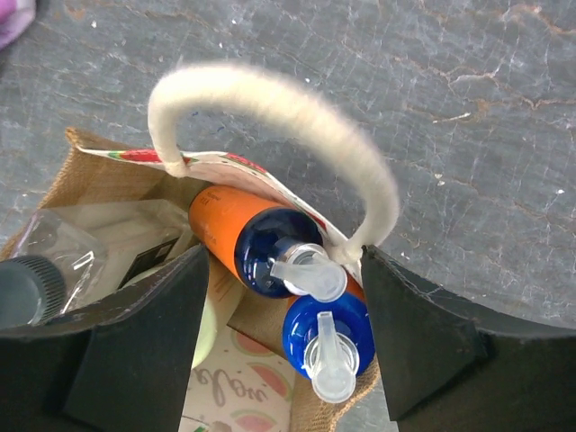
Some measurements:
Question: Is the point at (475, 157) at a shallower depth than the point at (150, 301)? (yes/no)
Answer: No

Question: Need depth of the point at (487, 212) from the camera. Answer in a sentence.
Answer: The point at (487, 212) sits 0.321 meters from the camera.

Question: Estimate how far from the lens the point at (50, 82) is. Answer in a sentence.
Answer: The z-distance from the camera to the point at (50, 82) is 0.335 meters.

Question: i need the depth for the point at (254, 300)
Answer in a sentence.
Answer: The point at (254, 300) sits 0.338 meters from the camera.

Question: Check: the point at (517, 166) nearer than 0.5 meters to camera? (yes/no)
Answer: Yes

